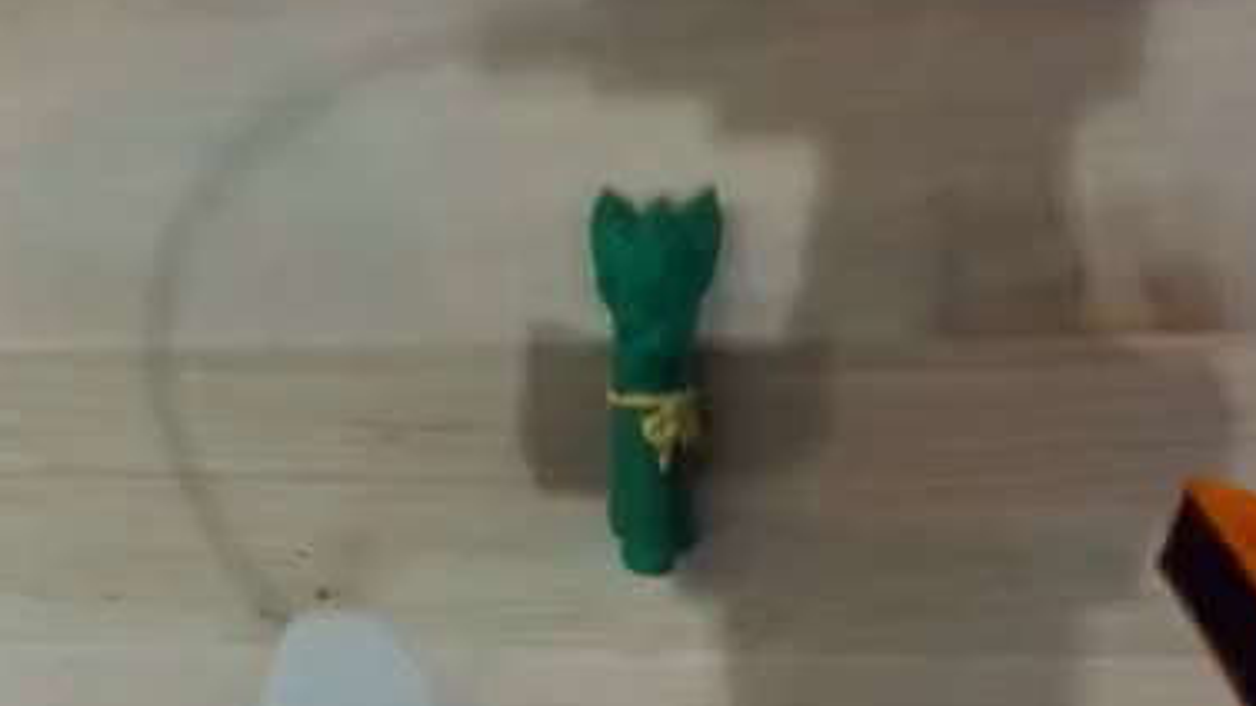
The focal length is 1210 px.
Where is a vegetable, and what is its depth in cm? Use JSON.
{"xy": [657, 377], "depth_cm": 31.9}
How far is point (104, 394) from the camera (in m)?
0.360
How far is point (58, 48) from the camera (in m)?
0.342
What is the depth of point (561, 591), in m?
0.357
